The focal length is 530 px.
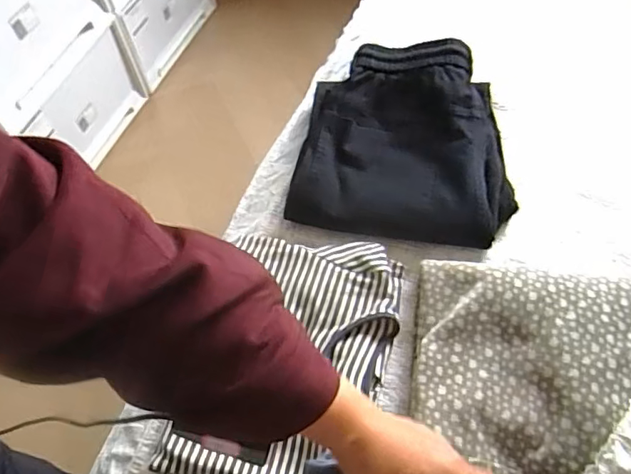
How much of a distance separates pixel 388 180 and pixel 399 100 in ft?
0.426

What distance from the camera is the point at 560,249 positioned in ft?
2.155

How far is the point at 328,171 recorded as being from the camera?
0.687 meters

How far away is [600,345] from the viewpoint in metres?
0.527

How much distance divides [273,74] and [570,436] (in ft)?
4.586

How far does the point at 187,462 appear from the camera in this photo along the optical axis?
1.723 feet

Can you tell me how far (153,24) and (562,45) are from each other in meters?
1.126

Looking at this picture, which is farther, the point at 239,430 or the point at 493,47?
the point at 493,47

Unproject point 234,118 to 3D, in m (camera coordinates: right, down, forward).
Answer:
(-0.245, -0.355, 1.628)

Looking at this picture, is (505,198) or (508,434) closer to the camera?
(508,434)

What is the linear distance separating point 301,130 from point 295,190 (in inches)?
6.86

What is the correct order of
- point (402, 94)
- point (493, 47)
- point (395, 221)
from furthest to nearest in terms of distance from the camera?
point (493, 47), point (402, 94), point (395, 221)

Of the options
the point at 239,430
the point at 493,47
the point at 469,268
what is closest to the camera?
the point at 239,430

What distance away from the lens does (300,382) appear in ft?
1.024

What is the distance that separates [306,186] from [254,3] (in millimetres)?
1414

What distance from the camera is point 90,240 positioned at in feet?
0.826

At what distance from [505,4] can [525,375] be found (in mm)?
694

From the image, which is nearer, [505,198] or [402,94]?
[505,198]

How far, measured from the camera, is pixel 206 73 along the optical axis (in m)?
1.697

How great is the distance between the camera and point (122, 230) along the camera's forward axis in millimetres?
270

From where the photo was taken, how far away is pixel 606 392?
0.503 metres

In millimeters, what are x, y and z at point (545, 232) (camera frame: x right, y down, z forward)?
(293, -4, 673)

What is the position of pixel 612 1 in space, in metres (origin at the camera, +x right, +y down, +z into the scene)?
(0.507, -0.399, 0.927)
